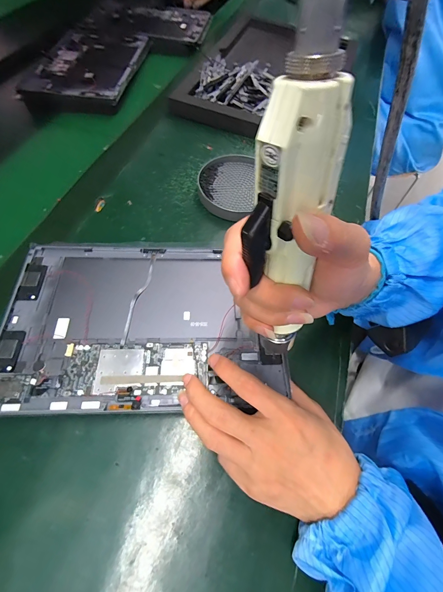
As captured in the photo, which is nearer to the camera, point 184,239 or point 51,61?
point 184,239

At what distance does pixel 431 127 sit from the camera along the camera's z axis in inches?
29.25

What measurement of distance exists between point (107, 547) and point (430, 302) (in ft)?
1.00

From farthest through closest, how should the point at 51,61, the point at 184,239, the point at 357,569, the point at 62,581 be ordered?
the point at 51,61
the point at 184,239
the point at 62,581
the point at 357,569

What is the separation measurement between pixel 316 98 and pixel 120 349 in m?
0.23

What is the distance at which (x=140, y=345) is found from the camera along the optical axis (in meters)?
0.26

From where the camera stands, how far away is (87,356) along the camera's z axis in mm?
247

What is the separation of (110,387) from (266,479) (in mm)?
140

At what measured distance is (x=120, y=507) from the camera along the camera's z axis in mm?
218

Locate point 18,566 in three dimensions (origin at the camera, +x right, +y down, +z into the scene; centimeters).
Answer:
(-14.6, 19.4, 20.1)

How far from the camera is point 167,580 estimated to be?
0.20 m

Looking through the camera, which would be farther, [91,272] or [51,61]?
[51,61]

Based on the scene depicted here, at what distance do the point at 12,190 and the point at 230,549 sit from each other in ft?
1.61

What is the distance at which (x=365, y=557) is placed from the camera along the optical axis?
0.562 ft

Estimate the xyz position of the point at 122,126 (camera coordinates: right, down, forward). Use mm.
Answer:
(-165, -283, 467)

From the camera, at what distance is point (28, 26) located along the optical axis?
67.4 centimetres

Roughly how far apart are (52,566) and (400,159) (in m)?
1.05

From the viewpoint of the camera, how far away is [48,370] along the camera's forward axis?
0.24 meters

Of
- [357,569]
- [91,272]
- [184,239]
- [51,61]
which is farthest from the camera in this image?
[51,61]

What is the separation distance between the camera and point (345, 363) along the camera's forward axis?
287 mm

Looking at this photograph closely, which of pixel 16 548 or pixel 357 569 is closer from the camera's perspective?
pixel 357 569

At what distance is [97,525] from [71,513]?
22 millimetres

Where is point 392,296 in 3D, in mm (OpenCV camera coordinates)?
(135, 1, 221)
